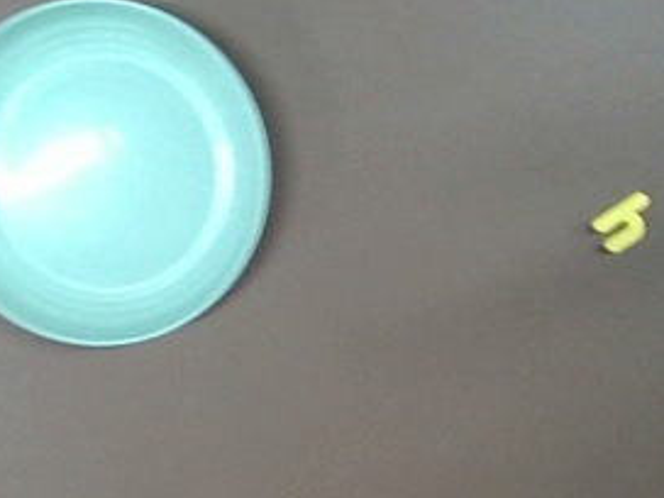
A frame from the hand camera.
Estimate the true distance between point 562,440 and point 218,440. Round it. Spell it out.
Nine inches.
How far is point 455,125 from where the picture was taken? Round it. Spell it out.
Twenty-three inches.
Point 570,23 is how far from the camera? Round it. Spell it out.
Twenty-three inches.
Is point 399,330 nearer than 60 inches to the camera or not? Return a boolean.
True
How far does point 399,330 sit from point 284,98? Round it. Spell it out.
Six inches.
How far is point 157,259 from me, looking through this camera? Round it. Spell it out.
Twenty-two inches.
